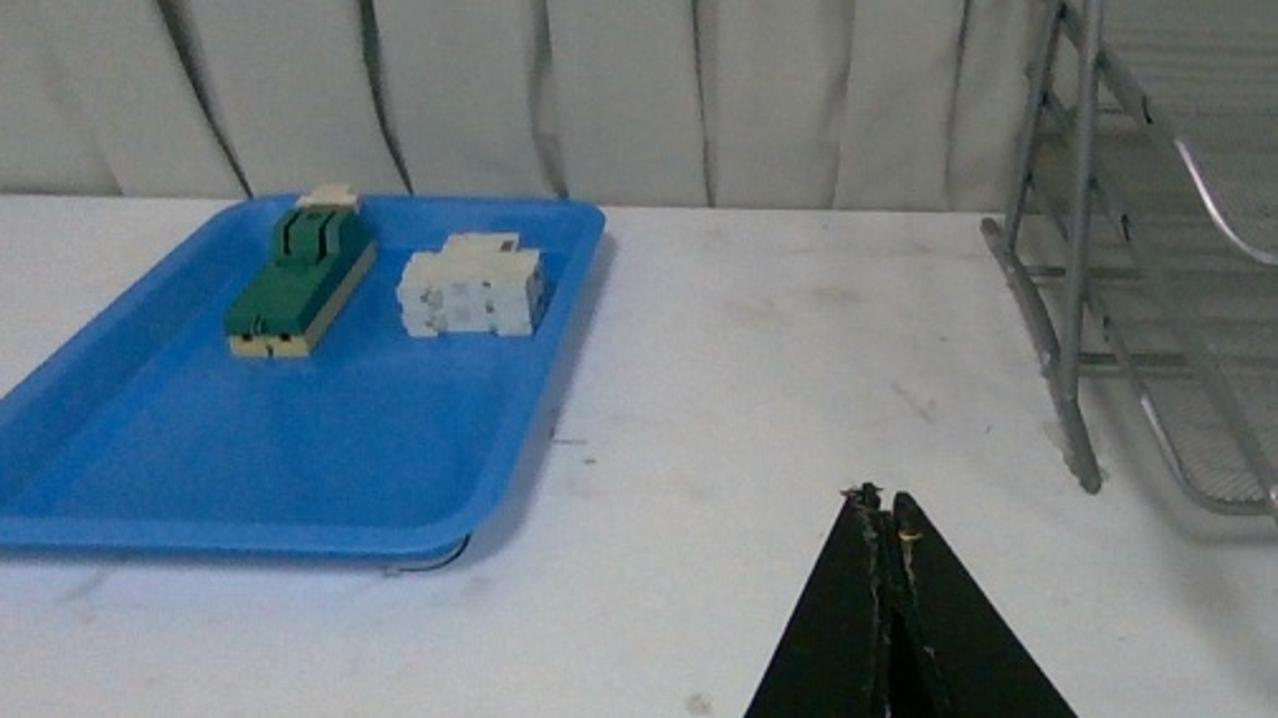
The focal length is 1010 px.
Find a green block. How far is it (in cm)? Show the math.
Position in the image: (299, 276)
Edges: (269, 258), (343, 307)
Apparent size = √((343 − 269)² + (307 − 258)²) = 89 px
Physical size ≈ 5.6 cm
Depth = focal length × physical size ÷ apparent size = 1010 × 5.6 ÷ 89 = 63.6 cm
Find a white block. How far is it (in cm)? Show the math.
Position in the image: (474, 286)
Edges: (398, 286), (542, 283)
Apparent size = √((542 − 398)² + (286 − 283)²) = 144 px
Physical size ≈ 8.3 cm
Depth = focal length × physical size ÷ apparent size = 1010 × 8.3 ÷ 144 = 58.2 cm
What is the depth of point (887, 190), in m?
0.74
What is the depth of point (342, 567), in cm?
44.7
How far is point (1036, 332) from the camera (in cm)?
60.9
